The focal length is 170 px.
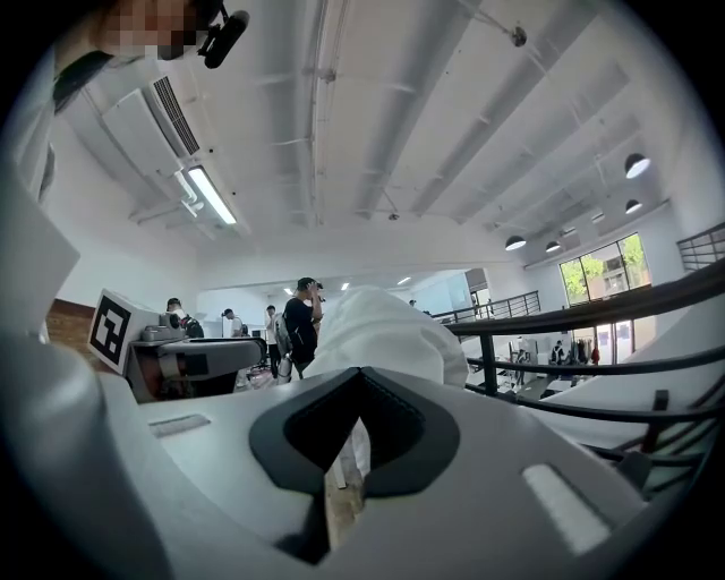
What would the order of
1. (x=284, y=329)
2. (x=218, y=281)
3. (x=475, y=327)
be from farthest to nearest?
(x=218, y=281), (x=284, y=329), (x=475, y=327)

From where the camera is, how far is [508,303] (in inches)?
189.19

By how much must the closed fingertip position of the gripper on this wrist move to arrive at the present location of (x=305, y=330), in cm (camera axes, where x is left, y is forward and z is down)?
(54.1, 151.9, 38.1)

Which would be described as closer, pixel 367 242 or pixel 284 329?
pixel 284 329

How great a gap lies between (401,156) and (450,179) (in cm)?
126.2

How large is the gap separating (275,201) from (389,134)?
2.245m

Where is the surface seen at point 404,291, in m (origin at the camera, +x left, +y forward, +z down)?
(-1.840, 6.957, 0.217)

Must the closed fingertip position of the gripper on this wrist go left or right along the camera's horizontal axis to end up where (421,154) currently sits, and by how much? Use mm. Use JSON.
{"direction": "right", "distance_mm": 1085}

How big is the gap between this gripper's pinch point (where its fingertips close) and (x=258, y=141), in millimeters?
2826

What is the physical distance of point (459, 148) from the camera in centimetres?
232.4

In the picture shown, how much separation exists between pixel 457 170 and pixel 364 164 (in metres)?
1.862

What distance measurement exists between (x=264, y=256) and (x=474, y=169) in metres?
4.849

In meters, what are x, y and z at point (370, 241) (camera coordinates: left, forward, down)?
(-0.251, 4.050, -1.079)

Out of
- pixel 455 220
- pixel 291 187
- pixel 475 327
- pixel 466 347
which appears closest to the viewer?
pixel 475 327

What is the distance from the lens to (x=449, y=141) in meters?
2.177

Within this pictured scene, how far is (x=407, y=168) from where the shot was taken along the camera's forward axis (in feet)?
9.042

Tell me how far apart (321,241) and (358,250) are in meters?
0.889

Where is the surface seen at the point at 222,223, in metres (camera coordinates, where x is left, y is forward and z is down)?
(2.487, 2.495, -1.133)

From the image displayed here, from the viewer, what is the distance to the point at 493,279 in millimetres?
4886

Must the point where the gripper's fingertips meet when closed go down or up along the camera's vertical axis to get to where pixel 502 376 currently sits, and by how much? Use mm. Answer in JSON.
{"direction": "down", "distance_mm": 2820}

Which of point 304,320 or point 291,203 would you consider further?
point 291,203

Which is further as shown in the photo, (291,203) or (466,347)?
(466,347)

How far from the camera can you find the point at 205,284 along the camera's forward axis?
308.3cm

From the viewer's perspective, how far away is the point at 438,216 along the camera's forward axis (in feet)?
14.989

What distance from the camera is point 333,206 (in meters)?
3.420

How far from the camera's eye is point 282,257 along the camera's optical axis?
3.575m

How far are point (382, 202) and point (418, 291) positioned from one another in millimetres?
4616
